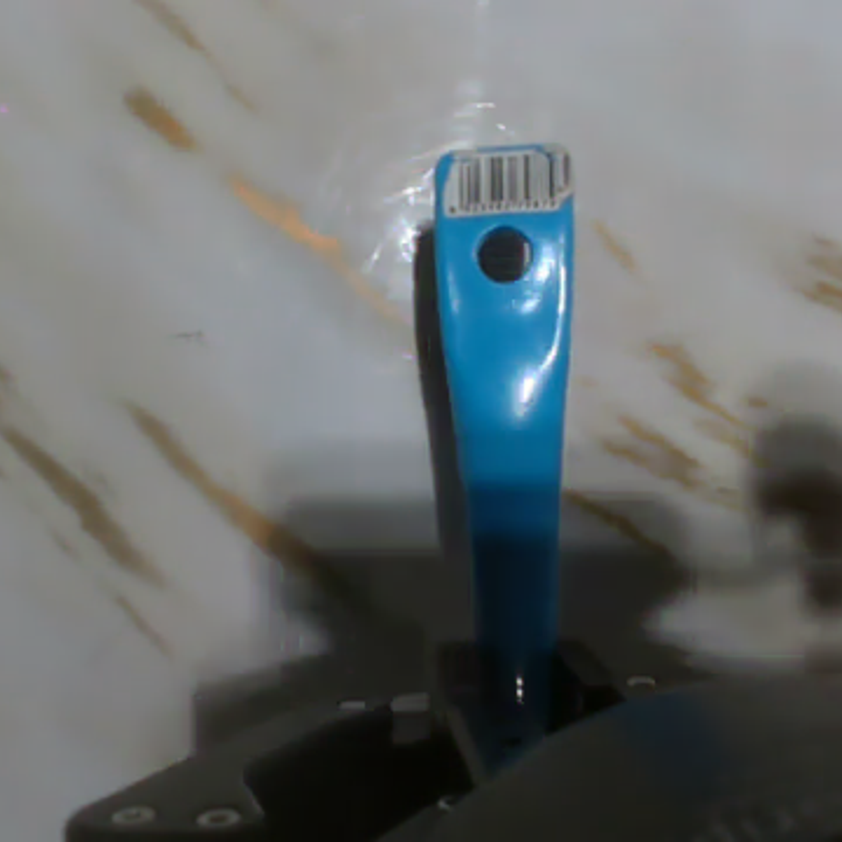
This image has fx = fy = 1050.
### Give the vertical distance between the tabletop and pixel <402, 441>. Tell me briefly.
It's 0.0 cm up.

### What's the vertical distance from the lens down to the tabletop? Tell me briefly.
The camera is at 23.8 cm.

